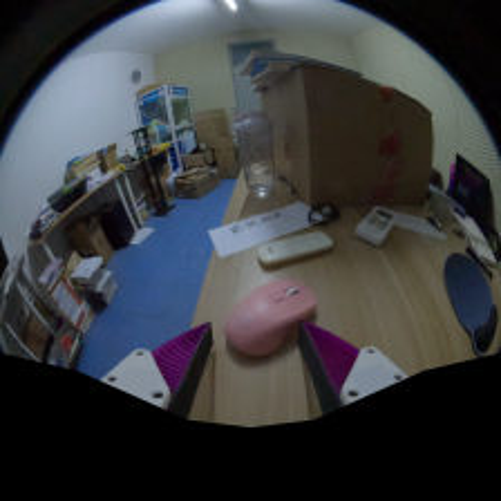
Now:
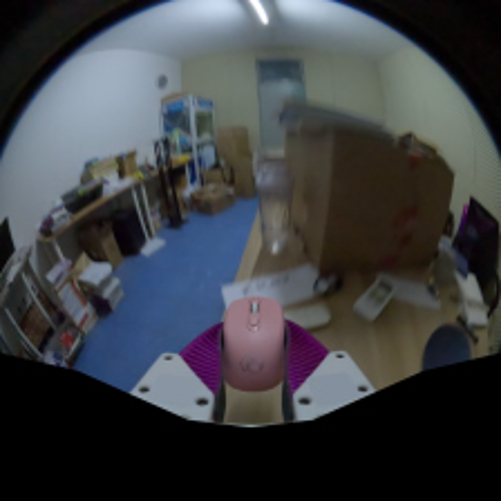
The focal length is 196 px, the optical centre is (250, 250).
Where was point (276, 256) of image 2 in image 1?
[263, 199]
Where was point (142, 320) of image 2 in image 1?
[138, 309]
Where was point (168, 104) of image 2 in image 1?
[143, 95]
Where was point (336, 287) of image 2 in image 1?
[332, 217]
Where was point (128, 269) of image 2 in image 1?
[120, 261]
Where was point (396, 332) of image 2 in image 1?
[408, 255]
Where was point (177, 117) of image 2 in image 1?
[154, 107]
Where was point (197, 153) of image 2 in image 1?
[177, 140]
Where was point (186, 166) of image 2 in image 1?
[167, 154]
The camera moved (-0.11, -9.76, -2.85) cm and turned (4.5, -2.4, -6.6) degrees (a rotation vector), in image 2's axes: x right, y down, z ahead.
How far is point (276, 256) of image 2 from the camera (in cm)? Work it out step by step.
Match in image 1: (263, 199)
Lens distortion: small
Corrected for the turn = (263, 199) rotated by (-4.5, 2.4, 6.6) degrees = (276, 217)
Shift in y = 217 − 256 = -39 px
Pixels from centre = 217 − 250 = -33 px
Depth = (focal length × move down − pixels from centre × move ahead) / shift = (196 × (-9.76) − (-33) × (-2.85)) / (-39) = (-1912.96 − 94.05) / (-39) = -2007.01 / (-39) = 51.5 cm
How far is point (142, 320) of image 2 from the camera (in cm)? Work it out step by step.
Match in image 1: (138, 309)
Lens distortion: too large to triangulate
Depth by eye ≈ 117.4 cm
